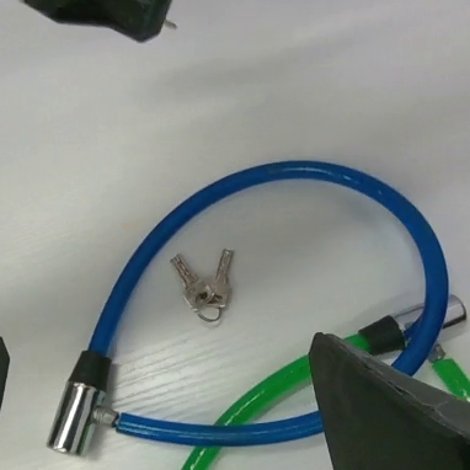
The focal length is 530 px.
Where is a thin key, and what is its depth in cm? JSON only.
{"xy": [197, 288], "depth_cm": 33.9}
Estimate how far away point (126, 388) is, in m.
0.330
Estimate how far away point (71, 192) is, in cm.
38.2
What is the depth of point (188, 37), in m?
0.413
